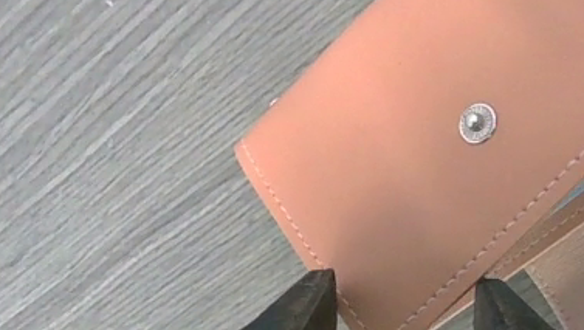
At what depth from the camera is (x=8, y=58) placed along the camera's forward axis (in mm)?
236

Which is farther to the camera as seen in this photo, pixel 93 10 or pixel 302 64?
pixel 93 10

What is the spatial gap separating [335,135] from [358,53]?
0.78 inches

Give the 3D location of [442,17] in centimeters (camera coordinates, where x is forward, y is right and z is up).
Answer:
(14.6, 3.3, 3.2)

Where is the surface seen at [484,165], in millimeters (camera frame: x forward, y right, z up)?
(135, 40, 0)

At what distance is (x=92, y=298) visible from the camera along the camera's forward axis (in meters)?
0.229

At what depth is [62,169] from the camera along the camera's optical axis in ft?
0.755

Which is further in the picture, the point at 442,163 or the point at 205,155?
the point at 205,155

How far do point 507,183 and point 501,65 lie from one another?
2.5 cm

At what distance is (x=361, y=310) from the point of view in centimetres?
14.5

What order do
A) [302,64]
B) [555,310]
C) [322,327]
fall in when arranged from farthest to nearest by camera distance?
[302,64] → [555,310] → [322,327]

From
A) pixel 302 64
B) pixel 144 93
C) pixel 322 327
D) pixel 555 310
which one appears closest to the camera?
pixel 322 327

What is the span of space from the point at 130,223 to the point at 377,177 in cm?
10.0

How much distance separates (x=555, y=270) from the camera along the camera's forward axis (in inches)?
6.44

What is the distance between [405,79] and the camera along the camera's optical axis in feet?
0.490

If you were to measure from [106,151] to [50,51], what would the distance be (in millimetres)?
36

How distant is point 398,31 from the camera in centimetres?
15.2

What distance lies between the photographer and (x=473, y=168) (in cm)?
13.6

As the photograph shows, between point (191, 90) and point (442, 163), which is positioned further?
point (191, 90)

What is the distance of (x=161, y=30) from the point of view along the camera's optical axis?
0.213 metres

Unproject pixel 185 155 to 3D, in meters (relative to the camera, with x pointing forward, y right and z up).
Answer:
(0.212, -0.031, 0.002)

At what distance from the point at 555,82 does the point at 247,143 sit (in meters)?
0.079

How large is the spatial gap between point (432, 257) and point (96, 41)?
0.135 metres
